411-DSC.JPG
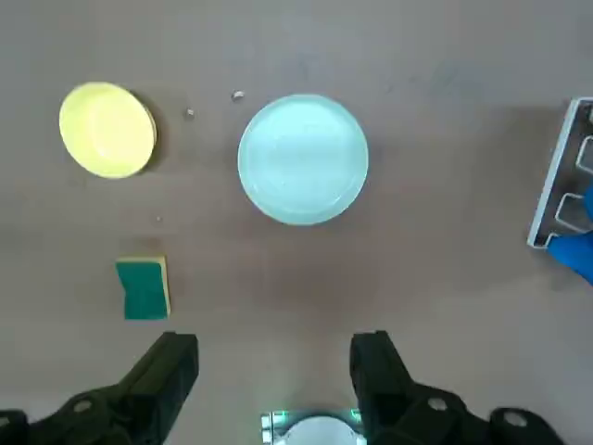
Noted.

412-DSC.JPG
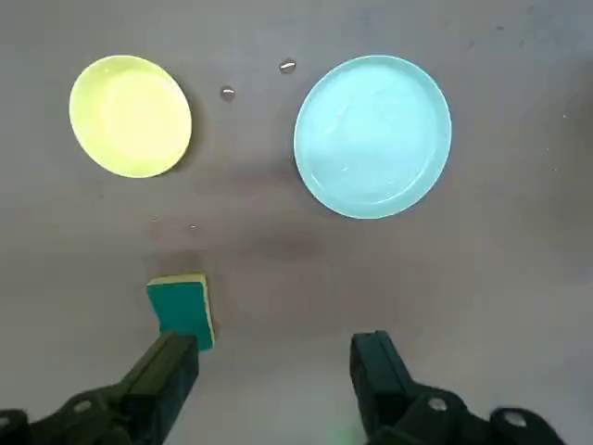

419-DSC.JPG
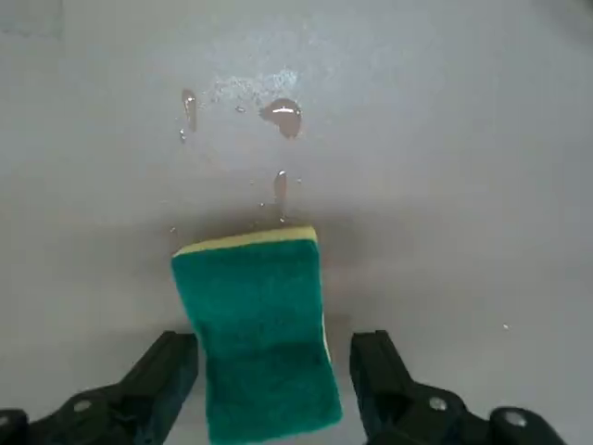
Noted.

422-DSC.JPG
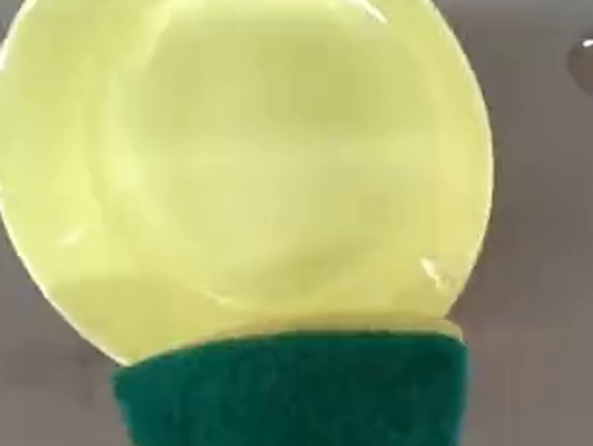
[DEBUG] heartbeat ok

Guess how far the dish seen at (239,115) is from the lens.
21.5 cm
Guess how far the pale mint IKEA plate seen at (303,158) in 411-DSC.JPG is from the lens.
51.8 cm
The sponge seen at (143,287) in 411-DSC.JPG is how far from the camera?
56.1 cm
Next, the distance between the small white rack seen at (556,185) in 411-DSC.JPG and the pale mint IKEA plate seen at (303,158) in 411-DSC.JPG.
38.4 cm
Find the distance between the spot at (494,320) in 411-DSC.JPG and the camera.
62.8 cm
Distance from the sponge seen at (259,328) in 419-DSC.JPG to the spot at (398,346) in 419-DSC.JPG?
8.6 cm
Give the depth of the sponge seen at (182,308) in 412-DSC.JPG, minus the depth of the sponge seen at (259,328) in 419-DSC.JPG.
27.9 cm
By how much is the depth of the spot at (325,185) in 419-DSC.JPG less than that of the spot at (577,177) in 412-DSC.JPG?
27.6 cm
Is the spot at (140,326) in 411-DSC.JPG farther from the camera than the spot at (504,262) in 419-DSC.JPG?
yes
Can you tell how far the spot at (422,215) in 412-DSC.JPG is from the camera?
46.3 cm
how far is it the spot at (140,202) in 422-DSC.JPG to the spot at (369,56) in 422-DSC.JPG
7.7 cm
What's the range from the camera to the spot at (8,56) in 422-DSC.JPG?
18.2 cm
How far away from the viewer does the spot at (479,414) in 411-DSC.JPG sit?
70.7 cm
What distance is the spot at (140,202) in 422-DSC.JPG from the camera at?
22.3 cm
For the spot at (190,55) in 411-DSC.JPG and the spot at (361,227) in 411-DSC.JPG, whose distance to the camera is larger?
the spot at (361,227) in 411-DSC.JPG
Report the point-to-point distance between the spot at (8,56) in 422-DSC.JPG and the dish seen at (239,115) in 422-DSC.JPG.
6.0 cm
